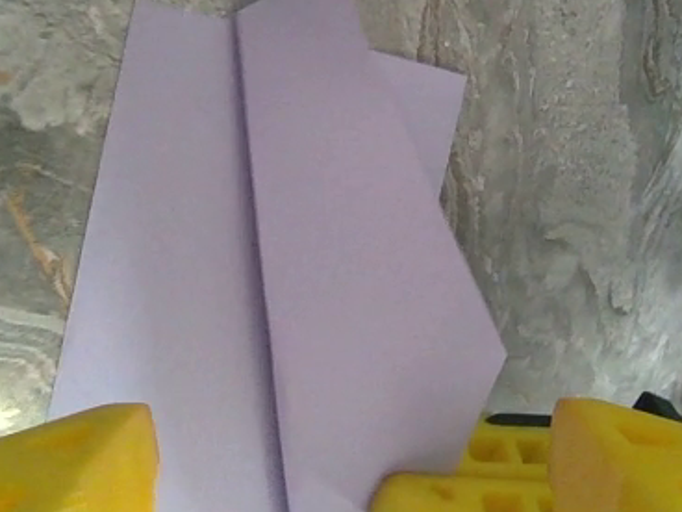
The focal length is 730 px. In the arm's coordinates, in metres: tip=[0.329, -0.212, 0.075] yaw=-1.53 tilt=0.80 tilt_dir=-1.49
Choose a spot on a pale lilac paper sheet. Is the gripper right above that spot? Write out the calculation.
Pale lilac paper sheet: pixel (167, 329)
Where the gripper would land: (113, 269)
Gap right in the image ≈ 0.009 m
Gap up in the image ≈ -0.017 m
Image right, in the arm's axes = (cos(yaw), sin(yaw)) = (cos(-1.53), sin(-1.53)) = (0.041, -0.999)
Image up, in the arm's axes = (-sin(yaw), cos(yaw)) = (0.999, 0.041)
Move = gap right · image right + gap up · image up = 0.009 · (0.041, -0.999) + (-0.017) · (0.999, 0.041) = (-0.017, -0.010) m
New position = tip + move = (0.329, -0.212) + (-0.017, -0.010) = (0.312, -0.222) m
Length of the move = √((-0.017)² + (-0.010)²) = 0.01972 m
Lined up (within 0.02 m)? 0.01972 < 0.02, so yes
